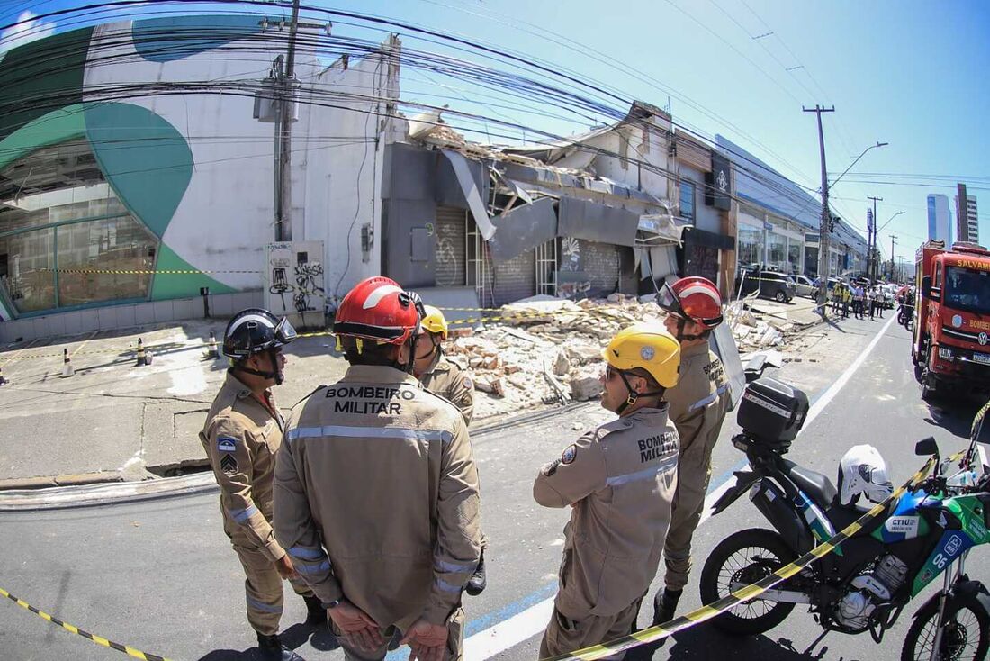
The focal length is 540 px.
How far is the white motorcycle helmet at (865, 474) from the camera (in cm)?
268.4
